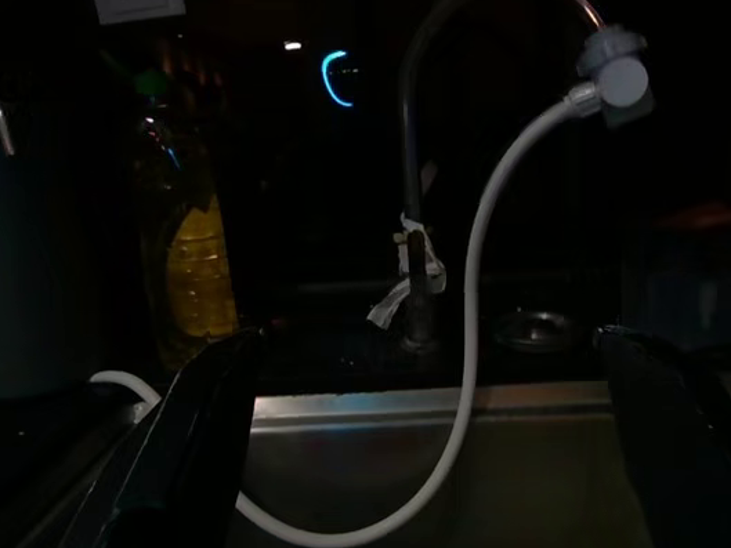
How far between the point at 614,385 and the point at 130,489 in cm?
8.1

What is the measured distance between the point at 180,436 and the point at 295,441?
0.41 metres

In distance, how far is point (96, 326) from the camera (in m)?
0.51

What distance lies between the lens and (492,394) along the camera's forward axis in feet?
1.48

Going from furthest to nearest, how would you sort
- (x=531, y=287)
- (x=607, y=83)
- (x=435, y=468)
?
1. (x=531, y=287)
2. (x=435, y=468)
3. (x=607, y=83)

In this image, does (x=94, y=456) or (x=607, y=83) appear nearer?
(x=607, y=83)

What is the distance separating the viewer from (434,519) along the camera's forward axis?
0.45 m

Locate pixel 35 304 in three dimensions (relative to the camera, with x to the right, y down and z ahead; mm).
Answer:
(-271, 25, 467)

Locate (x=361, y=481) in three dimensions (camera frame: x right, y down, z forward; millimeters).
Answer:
(-3, 169, 459)

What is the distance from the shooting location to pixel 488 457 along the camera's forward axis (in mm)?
442

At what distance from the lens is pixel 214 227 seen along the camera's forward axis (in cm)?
48.8

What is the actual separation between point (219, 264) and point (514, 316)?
0.886 ft

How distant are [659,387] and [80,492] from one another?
43.7 cm

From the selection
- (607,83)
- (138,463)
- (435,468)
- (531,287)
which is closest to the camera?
(138,463)

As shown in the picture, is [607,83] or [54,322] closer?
[607,83]

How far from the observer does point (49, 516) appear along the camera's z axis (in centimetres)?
38.3

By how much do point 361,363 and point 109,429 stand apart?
21.3 centimetres

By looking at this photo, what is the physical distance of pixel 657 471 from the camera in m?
0.08

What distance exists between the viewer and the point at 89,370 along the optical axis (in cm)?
50.1

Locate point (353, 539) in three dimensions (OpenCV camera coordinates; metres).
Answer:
(-0.009, 0.200, 0.425)

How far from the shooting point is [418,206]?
1.549 ft

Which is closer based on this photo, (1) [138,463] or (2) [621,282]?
(1) [138,463]
